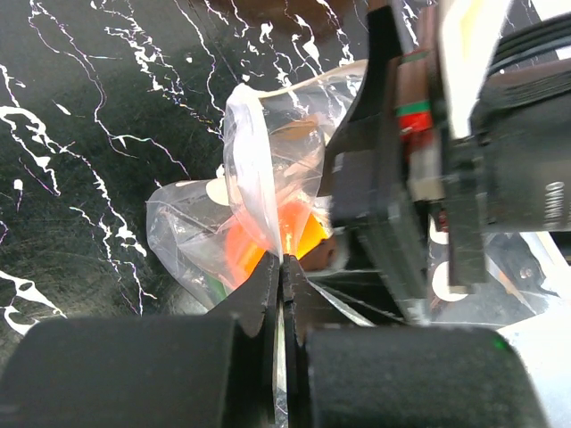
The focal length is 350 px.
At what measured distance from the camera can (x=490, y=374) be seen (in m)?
0.032

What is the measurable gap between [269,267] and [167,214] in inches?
6.10

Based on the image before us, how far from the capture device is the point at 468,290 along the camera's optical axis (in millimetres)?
138

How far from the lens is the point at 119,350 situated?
0.108 feet

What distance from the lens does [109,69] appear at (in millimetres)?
255

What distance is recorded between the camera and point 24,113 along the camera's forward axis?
0.229m

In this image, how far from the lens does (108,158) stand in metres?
0.248

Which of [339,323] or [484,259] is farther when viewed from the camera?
[484,259]

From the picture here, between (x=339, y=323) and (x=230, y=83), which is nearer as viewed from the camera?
(x=339, y=323)

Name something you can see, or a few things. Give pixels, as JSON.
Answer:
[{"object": "clear film", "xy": [254, 170]}]

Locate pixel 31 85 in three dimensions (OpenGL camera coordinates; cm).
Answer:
(-17.3, 9.0, -23.3)

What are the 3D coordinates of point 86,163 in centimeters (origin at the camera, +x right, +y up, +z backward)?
(-14.0, 3.8, -24.2)

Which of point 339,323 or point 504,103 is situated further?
point 504,103

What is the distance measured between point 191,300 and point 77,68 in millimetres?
187

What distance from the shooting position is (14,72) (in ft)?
0.755

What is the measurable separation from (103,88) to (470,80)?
253 millimetres

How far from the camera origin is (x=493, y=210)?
11.1 centimetres
